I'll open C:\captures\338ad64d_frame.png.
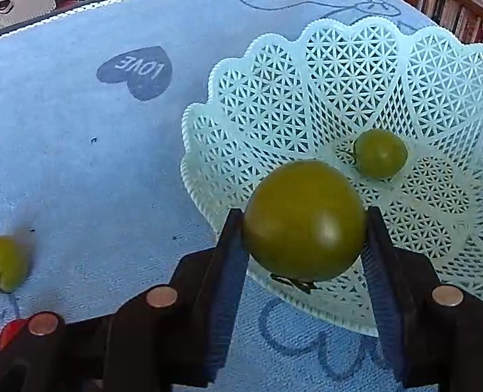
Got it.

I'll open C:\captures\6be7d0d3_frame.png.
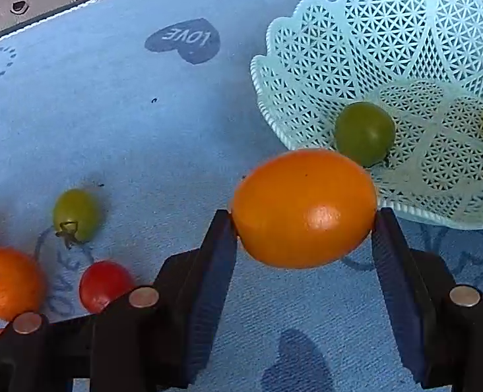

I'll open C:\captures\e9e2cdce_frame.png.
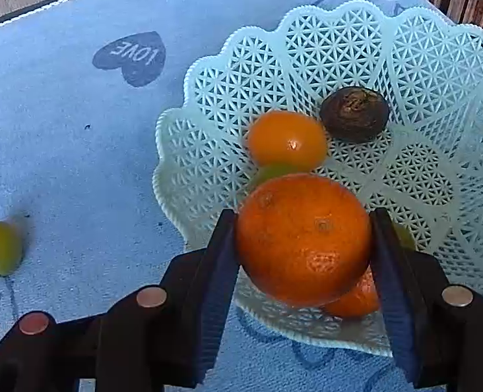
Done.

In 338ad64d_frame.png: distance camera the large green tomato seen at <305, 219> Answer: It's 10.2 cm away.
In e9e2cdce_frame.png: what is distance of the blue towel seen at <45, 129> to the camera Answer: It's about 27.0 cm away.
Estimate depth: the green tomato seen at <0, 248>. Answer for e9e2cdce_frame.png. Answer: 19.6 cm, roughly.
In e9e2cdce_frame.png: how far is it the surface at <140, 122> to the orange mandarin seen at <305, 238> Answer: Close to 19.5 cm.
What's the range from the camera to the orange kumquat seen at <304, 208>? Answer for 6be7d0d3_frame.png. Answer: Around 10.6 cm.
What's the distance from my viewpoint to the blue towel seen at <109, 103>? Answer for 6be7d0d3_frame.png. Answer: It's 28.7 cm away.
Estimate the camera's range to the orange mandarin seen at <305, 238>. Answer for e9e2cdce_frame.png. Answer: The camera is 10.2 cm from the orange mandarin seen at <305, 238>.
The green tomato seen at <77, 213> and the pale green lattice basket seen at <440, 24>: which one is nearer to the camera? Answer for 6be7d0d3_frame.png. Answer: The green tomato is closest.
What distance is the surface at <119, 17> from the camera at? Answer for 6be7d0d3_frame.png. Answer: 37.2 cm or so.
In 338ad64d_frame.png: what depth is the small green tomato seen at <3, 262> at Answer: Maybe 18.5 cm.
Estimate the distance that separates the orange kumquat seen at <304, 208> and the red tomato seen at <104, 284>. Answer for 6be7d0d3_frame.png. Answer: Somewhere around 11.6 cm.
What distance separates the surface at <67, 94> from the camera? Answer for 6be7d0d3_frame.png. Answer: Roughly 30.0 cm.
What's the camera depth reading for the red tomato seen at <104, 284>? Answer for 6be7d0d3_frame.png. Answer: That's 18.0 cm.
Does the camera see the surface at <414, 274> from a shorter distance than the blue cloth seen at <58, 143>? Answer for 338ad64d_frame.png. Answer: yes
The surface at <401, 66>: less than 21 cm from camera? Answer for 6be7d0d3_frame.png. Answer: no
